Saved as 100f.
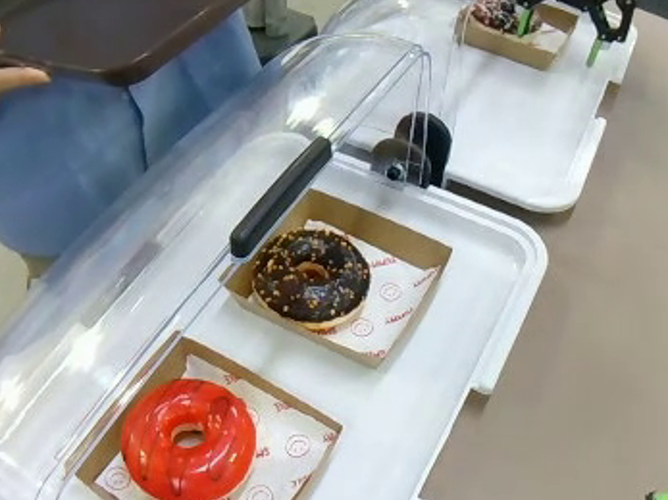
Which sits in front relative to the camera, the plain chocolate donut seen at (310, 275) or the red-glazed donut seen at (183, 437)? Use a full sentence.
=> In the depth comparison of the plain chocolate donut seen at (310, 275) and the red-glazed donut seen at (183, 437), the closer one is the red-glazed donut.
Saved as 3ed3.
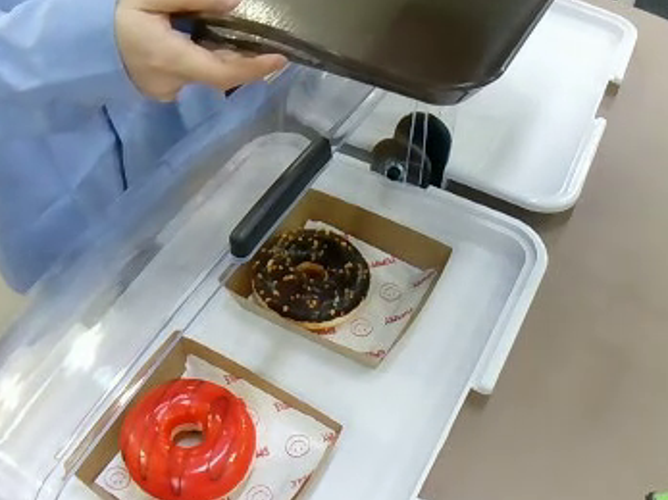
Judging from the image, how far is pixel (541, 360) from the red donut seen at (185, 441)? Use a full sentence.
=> The vector from pixel (541, 360) to the red donut seen at (185, 441) has a length of 0.285 metres.
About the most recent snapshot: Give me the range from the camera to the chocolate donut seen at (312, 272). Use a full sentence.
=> The distance from the camera to the chocolate donut seen at (312, 272) is 0.548 metres.
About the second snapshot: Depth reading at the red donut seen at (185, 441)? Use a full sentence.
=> Relative to the camera, the red donut seen at (185, 441) sits at a depth of 0.450 metres.
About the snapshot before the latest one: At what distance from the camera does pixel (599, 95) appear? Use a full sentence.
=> The depth of pixel (599, 95) is 0.769 metres.
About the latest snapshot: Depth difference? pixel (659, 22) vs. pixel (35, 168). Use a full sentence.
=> From the camera, pixel (659, 22) is more distant than pixel (35, 168) by 0.330 metres.
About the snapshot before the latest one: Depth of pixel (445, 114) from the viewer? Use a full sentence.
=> The distance from the camera to pixel (445, 114) is 0.720 metres.
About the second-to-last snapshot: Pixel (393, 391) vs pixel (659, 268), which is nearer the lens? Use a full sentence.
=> Of pixel (393, 391) and pixel (659, 268), the camera is closer to pixel (393, 391).
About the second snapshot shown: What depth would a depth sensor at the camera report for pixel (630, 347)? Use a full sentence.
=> The distance from the camera to pixel (630, 347) comes out to 0.554 metres.
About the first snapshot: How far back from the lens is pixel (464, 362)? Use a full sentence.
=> Pixel (464, 362) has a depth from the camera of 0.526 metres.
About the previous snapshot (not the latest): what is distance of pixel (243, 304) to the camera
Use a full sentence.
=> The camera sees pixel (243, 304) at a depth of 0.531 metres.
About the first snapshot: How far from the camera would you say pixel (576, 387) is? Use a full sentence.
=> The range from the camera to pixel (576, 387) is 0.525 metres.
